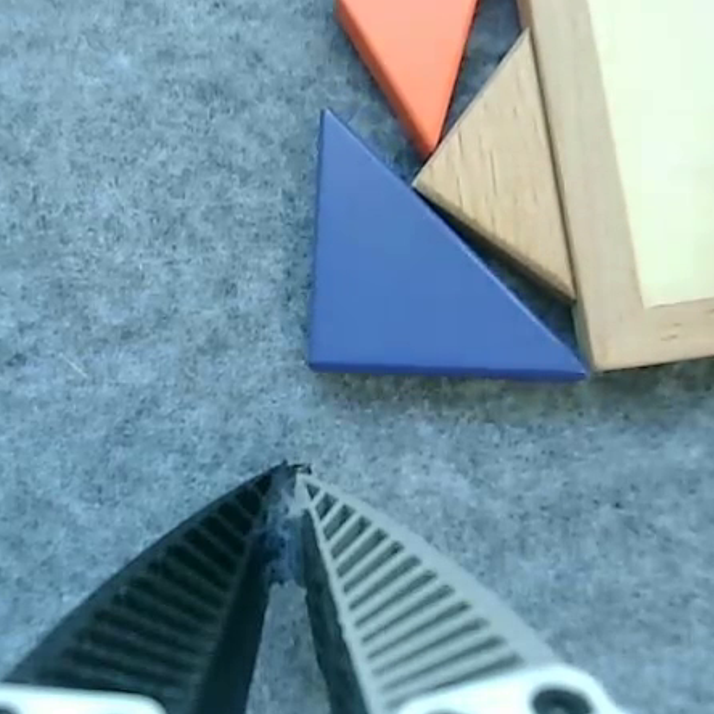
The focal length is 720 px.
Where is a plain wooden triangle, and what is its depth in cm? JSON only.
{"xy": [505, 168], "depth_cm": 12.0}
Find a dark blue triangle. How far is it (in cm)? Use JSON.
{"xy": [404, 272], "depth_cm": 12.0}
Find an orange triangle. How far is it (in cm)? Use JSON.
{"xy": [410, 44], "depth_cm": 12.2}
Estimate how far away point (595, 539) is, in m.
0.125
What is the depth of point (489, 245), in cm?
12.2
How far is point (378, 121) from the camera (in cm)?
13.1
